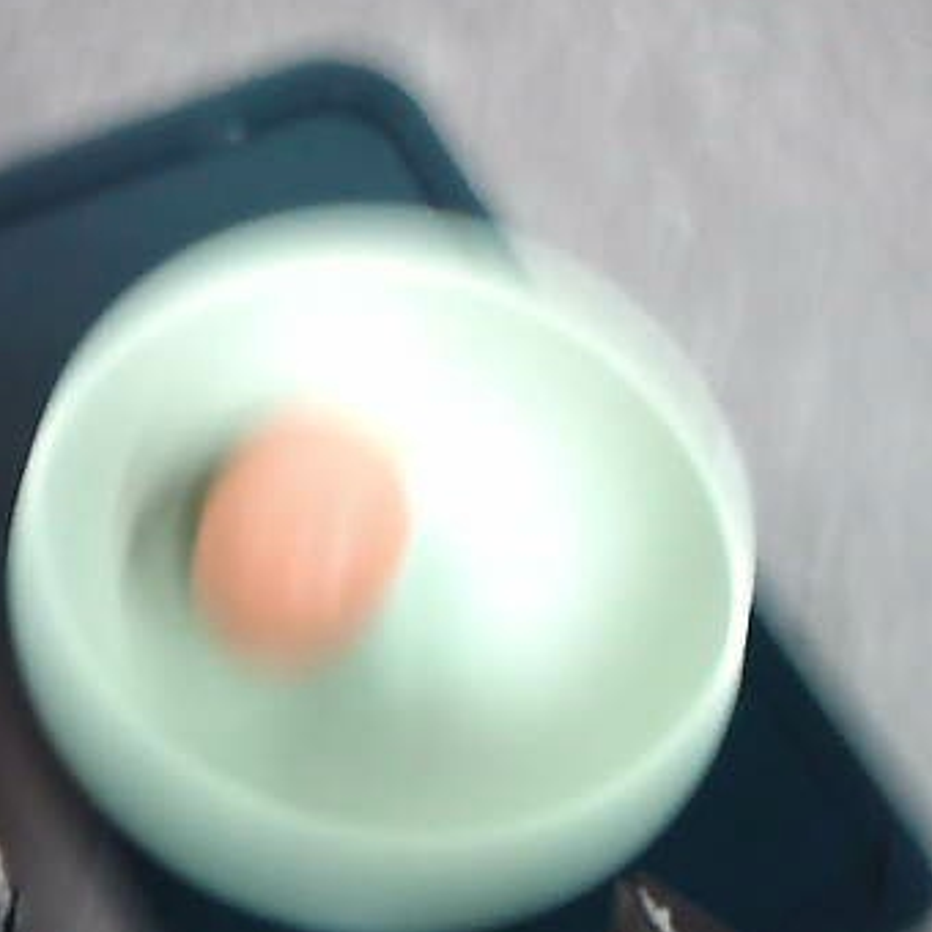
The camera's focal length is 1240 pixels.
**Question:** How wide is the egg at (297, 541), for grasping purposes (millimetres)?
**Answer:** 44 millimetres

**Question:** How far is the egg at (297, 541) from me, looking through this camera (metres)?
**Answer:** 0.254 metres

